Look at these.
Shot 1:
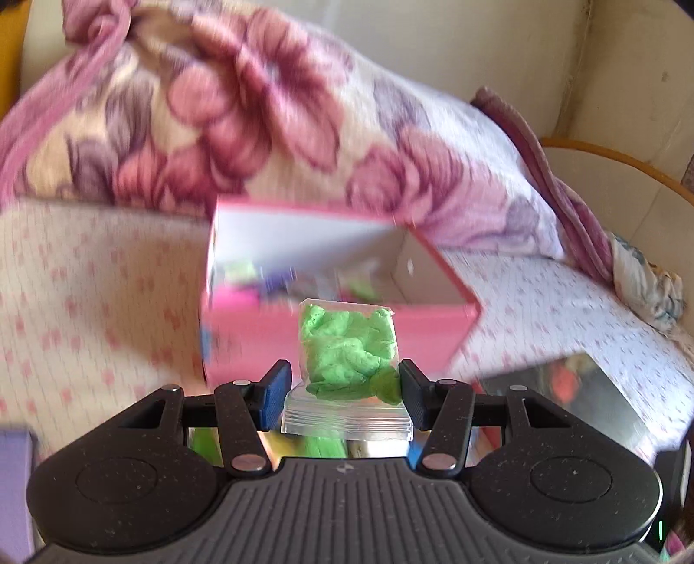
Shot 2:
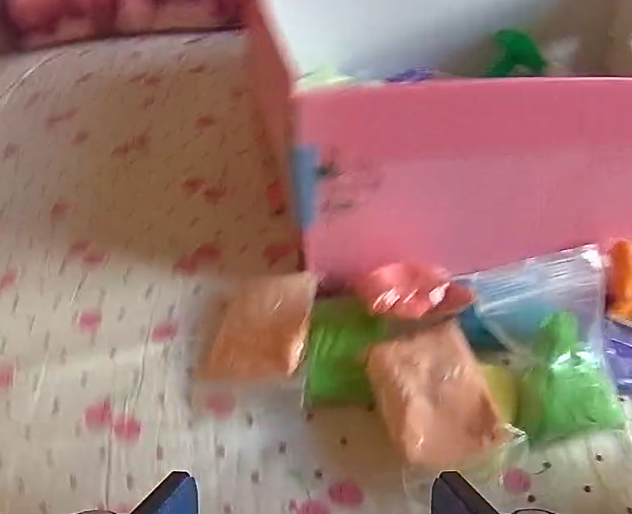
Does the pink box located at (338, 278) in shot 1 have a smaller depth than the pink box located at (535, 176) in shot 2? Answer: No.
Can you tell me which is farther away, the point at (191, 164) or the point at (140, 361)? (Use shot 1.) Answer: The point at (191, 164).
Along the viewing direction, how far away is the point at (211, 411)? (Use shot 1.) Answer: 86mm.
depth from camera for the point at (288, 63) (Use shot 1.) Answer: 466mm.
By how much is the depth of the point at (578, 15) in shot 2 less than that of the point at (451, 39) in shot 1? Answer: 558mm.
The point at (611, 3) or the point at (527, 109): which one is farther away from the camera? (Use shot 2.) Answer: The point at (611, 3).
